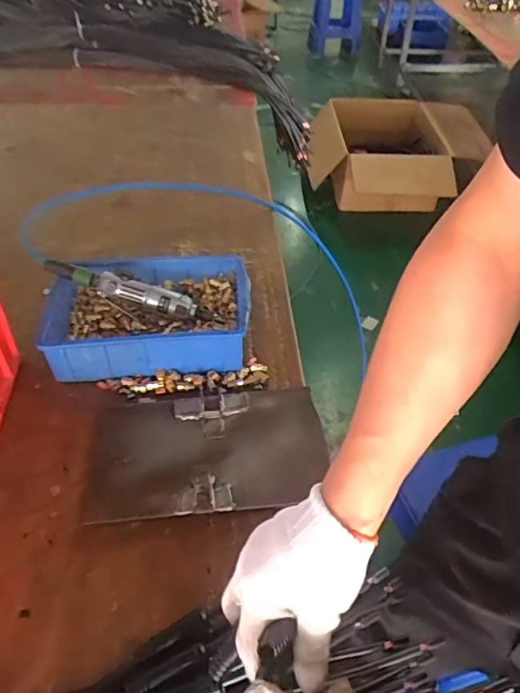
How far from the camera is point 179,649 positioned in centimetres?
48.3

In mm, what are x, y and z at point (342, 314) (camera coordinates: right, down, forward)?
(341, -135, 2183)

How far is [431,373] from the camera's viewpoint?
400 mm

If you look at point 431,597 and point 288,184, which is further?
point 288,184

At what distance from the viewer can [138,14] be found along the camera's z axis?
7.307ft

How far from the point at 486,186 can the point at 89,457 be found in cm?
54.9

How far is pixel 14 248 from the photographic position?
1.089 metres

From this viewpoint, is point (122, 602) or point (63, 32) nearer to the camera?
point (122, 602)

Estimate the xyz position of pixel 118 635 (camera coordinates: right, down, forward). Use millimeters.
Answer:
(-143, 292, 529)

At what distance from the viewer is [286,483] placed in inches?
25.55

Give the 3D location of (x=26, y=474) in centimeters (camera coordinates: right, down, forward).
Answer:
(-30.1, 16.4, 67.4)

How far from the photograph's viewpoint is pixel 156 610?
548 mm

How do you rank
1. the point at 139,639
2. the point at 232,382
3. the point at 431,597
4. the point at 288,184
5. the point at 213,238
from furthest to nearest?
1. the point at 288,184
2. the point at 213,238
3. the point at 232,382
4. the point at 431,597
5. the point at 139,639

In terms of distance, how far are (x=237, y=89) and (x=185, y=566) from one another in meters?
1.585

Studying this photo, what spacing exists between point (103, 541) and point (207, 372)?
27.2cm

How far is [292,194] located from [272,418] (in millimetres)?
1975

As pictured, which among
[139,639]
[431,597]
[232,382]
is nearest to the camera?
[139,639]

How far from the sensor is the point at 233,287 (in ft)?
2.789

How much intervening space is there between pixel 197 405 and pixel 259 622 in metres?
0.376

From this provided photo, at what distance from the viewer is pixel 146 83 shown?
1.723 metres

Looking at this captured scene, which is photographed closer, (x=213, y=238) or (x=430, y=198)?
(x=213, y=238)

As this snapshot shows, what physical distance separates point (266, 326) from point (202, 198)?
0.364 m

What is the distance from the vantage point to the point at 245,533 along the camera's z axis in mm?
609
